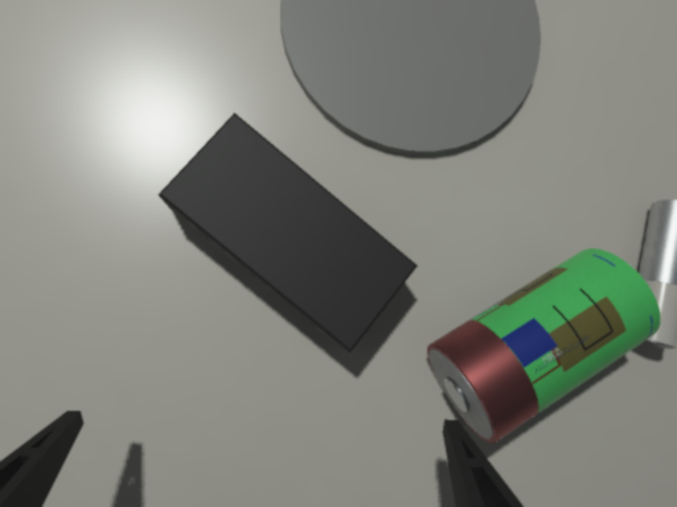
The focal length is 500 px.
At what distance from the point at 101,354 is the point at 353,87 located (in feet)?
0.38

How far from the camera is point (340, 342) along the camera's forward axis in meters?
0.14

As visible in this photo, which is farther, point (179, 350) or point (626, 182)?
point (626, 182)

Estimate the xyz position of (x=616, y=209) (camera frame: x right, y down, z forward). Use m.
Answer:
(0.101, -0.016, 0.184)

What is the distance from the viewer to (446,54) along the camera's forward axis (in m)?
0.18

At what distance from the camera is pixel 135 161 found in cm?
16.0

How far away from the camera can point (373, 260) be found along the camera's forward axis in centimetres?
14.4

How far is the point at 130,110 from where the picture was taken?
0.532 ft

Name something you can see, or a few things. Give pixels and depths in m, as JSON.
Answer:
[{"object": "block", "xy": [288, 233], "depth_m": 0.142}, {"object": "coaster", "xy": [413, 66], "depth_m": 0.174}, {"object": "battery", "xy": [544, 341], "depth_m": 0.139}]

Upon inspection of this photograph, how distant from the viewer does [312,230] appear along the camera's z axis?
14.3cm

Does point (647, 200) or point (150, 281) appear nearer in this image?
point (150, 281)

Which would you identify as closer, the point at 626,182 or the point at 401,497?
the point at 401,497

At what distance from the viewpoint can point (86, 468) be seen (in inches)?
5.82

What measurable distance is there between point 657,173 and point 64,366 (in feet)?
0.70

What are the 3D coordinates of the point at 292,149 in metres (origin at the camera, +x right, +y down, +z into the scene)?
(-0.015, -0.035, 0.168)

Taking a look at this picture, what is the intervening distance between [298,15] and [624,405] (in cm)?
17.5

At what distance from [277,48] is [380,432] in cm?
13.2

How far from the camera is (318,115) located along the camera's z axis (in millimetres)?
171
